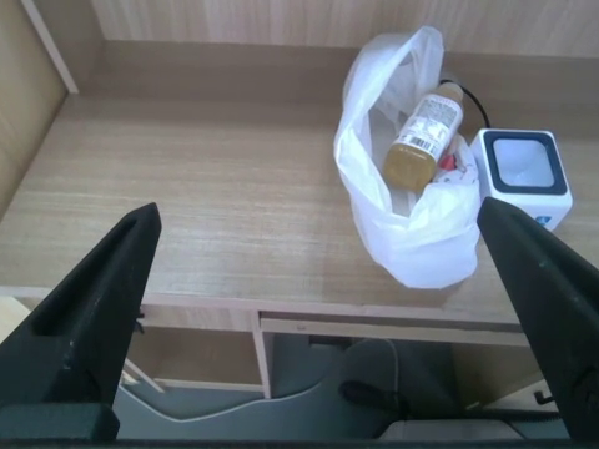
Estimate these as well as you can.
[request] From this vantage point, how far off is point (4, 319)?
[reply] I'd estimate 57.3 cm.
[request] Depth reading at point (414, 413)?
[reply] About 92.1 cm.
[request] How far away from the viewer does point (534, 333) sit?
[reply] Looks like 10.2 cm.
[request] Estimate the camera's range to point (370, 351).
[reply] Around 99.5 cm.
